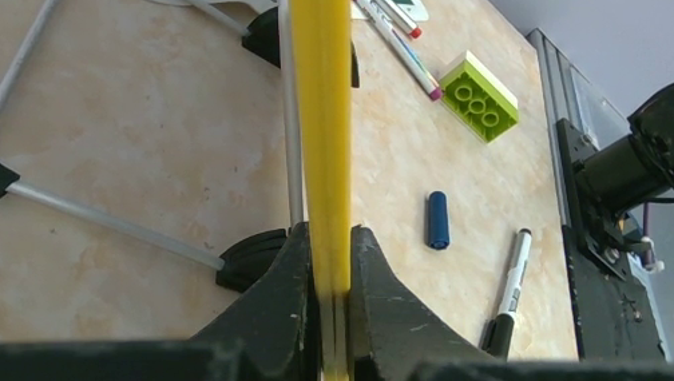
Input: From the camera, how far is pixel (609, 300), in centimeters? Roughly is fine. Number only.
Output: 47
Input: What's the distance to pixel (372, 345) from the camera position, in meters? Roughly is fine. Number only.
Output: 0.08
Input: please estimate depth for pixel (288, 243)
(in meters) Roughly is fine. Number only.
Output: 0.13
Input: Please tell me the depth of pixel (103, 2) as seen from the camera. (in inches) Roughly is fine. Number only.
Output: 10
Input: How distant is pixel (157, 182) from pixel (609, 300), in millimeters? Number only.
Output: 387
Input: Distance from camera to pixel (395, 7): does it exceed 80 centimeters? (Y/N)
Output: N
